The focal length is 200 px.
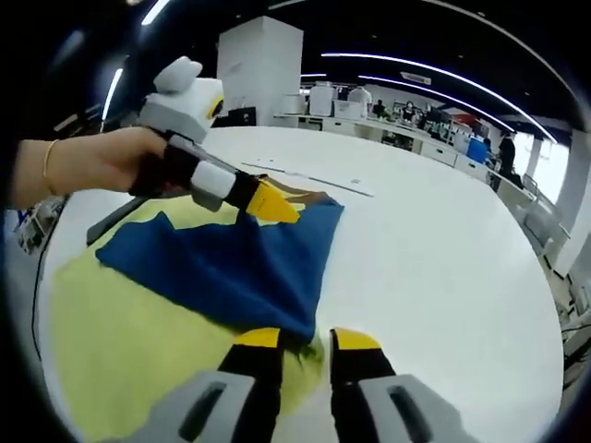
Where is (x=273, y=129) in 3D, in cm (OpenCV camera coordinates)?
(-15.5, -55.1, 87.2)

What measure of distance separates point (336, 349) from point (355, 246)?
5.20 inches

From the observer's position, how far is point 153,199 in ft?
0.89

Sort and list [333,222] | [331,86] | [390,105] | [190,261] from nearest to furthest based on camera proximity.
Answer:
[190,261]
[333,222]
[331,86]
[390,105]

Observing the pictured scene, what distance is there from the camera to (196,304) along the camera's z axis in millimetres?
132

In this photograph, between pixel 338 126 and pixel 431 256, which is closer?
pixel 431 256

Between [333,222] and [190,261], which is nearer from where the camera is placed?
[190,261]

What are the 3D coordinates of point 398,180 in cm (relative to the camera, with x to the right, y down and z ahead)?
(20.6, -12.6, 37.8)

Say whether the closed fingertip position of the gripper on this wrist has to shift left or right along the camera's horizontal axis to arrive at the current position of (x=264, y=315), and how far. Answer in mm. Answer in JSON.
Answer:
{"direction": "left", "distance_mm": 39}

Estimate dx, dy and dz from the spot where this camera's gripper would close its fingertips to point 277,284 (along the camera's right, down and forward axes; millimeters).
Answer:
(-32, -19, 20)

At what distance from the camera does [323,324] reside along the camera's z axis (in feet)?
0.44

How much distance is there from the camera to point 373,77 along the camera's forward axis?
4.05m

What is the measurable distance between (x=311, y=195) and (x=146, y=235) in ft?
0.79

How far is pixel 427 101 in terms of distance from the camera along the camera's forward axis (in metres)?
3.75

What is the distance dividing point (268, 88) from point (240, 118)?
61.0 cm

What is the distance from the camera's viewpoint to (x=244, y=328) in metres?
0.12

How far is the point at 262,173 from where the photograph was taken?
332 mm

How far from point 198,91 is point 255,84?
9.153 feet

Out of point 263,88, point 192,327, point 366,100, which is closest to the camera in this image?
point 192,327

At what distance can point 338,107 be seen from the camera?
1.85 m

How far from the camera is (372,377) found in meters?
0.06

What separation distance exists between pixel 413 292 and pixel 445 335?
0.05 meters

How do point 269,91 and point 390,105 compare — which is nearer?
point 269,91

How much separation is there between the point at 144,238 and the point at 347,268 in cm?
24.6

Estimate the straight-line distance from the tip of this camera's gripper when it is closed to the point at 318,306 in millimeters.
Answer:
18

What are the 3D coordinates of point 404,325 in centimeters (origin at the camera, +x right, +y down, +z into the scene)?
(8.1, 7.0, 13.0)

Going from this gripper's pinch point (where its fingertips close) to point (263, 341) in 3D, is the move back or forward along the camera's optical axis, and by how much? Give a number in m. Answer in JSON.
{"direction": "back", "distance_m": 0.039}
